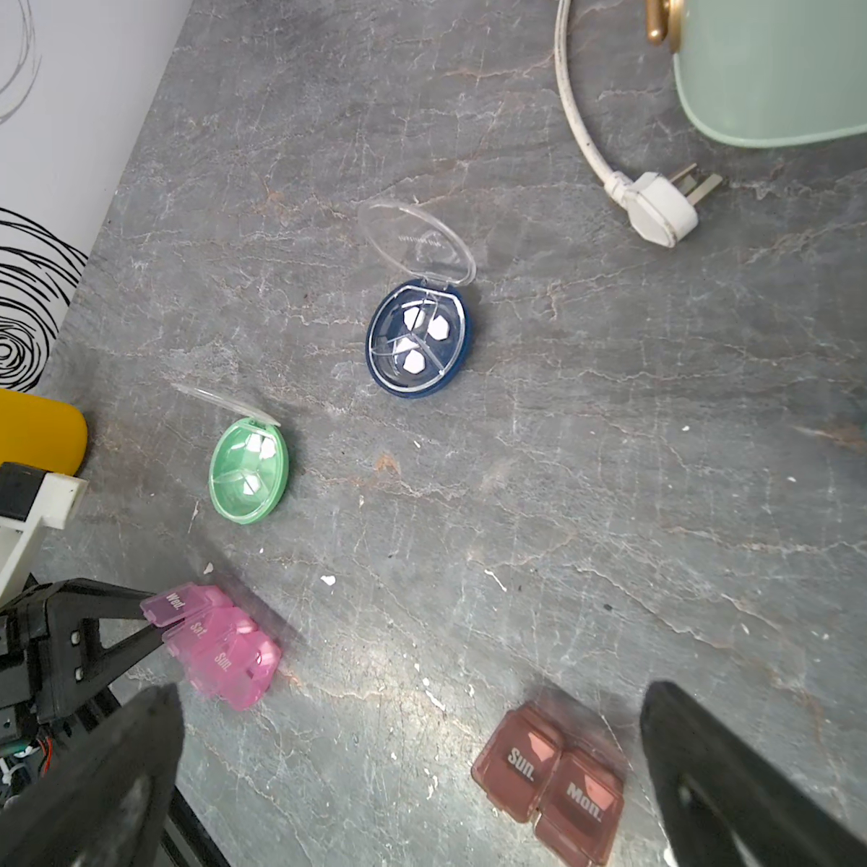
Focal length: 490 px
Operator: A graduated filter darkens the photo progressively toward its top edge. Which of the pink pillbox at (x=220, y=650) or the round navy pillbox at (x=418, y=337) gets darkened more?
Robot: The round navy pillbox
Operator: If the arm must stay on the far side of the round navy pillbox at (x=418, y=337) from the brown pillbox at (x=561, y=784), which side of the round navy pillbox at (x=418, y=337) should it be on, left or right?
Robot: Left
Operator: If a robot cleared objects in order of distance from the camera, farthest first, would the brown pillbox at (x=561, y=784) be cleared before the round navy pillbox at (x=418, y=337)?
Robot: No
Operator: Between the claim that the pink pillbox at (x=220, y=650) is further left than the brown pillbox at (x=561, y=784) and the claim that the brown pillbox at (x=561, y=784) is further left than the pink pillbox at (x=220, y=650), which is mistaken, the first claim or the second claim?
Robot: The second claim
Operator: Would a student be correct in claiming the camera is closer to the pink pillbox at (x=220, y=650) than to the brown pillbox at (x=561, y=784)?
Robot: No
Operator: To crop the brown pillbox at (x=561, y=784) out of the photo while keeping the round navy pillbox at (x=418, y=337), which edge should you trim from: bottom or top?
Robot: Bottom
